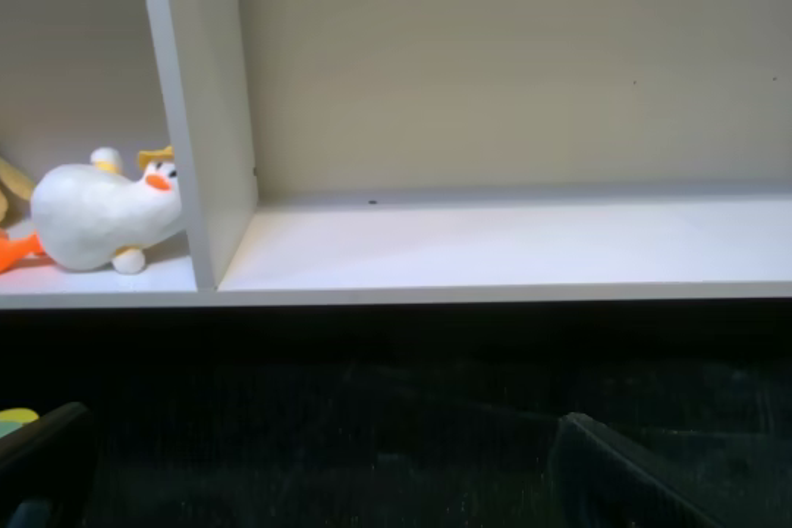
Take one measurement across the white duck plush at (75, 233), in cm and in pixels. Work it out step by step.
Physical span ≈ 7.4 cm
Endpoints: (74, 165), (76, 271)
Span in pixels = √((76 − 74)² + (271 − 165)²) = 106 px
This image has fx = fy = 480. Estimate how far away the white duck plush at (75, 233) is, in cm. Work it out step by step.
Depth = focal length × physical span / span in pixels = 480 × 7.4 / 106 = 33.5 cm
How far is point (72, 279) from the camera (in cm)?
33.3
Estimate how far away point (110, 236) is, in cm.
32.8
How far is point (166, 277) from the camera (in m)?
0.334
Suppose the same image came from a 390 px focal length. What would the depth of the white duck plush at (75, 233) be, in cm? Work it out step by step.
Depth = focal length × physical span / span in pixels = 390 × 7.4 / 106 = 27.2 cm
